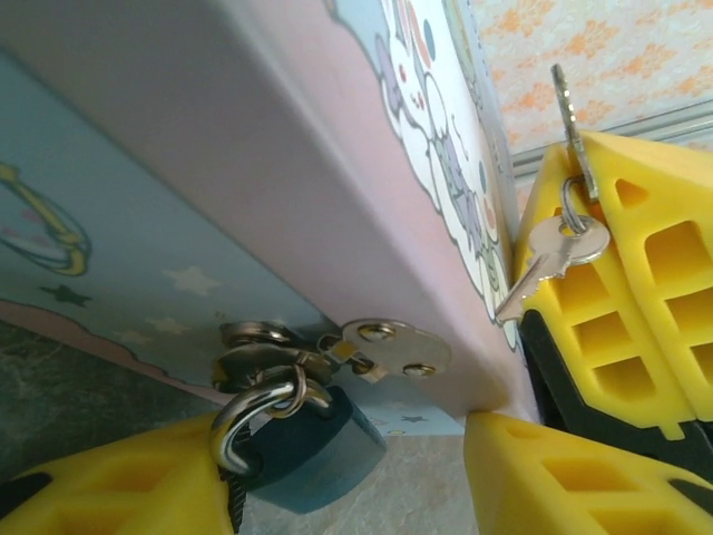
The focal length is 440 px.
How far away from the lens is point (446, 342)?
0.061m

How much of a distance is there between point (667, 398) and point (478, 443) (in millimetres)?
41

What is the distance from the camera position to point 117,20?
30 mm

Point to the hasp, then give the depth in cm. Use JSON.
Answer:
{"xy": [384, 346], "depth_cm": 6.3}

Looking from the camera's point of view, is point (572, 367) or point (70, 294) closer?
point (70, 294)

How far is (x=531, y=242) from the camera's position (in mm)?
89

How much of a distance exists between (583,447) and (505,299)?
2.9 cm

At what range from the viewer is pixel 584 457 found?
70 mm

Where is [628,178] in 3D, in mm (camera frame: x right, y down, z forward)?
(53, -17, 84)

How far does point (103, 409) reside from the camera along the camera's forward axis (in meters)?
0.087

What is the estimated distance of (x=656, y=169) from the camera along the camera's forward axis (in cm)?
8.1

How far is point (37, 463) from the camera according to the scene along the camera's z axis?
0.246ft

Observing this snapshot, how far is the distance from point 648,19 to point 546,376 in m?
0.547

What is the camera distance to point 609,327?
0.095 metres

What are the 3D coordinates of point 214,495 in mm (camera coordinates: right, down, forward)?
(-23, 38, 73)

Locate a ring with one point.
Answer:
[570, 206]

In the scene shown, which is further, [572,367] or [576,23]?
[576,23]

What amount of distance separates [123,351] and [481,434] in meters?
0.070

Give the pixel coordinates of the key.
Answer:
(566,106)

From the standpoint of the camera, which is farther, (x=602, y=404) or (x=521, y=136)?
(x=521, y=136)

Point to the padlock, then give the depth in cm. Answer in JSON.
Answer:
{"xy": [312, 451], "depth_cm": 7.8}
